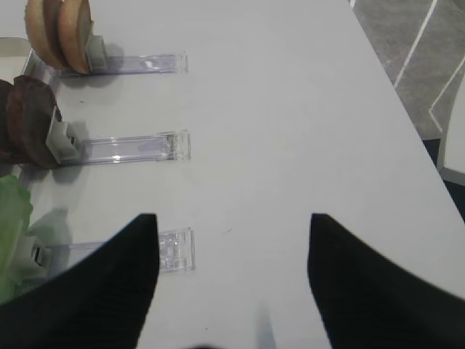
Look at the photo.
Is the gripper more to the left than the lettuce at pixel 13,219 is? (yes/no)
no
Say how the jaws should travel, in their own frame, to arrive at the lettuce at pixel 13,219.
left 17.1 cm, down 7.5 cm and forward 14.0 cm
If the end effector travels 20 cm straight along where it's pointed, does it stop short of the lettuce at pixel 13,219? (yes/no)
no
